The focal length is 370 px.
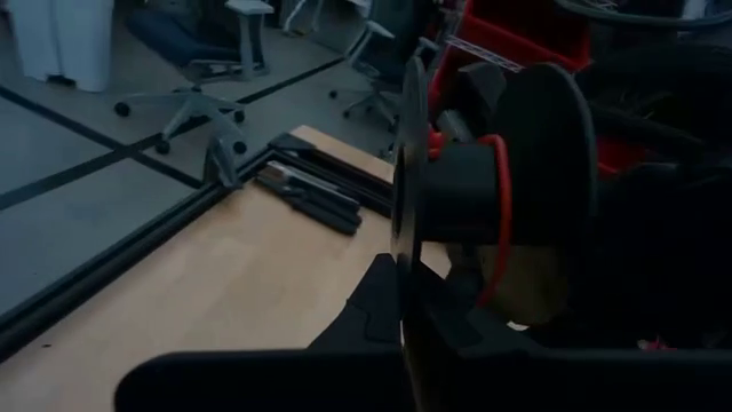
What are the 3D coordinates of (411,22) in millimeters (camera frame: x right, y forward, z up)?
(342, 2933, 1489)

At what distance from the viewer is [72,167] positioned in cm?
149.3

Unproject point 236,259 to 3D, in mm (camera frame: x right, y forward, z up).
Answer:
(-144, 403, -55)

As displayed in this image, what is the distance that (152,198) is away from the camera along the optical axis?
1.509 meters

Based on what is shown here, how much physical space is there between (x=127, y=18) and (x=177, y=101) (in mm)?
462

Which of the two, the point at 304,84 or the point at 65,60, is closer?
the point at 65,60

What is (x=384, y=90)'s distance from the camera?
9.907 ft

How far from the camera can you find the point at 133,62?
7.943 feet

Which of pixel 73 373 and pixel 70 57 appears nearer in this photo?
pixel 73 373

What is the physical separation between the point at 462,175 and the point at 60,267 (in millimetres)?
1434

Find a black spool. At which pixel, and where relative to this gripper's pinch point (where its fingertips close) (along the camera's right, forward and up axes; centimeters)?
(538,172), offset (3.8, -0.5, 3.0)

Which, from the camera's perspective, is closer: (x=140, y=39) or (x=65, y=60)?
(x=140, y=39)

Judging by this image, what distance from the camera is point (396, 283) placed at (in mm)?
85

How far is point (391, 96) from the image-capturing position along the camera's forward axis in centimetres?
323.7

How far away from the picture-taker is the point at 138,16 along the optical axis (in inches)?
67.55

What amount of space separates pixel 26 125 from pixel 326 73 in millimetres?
2539

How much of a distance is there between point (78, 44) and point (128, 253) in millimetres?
2150

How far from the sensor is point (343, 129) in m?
2.731
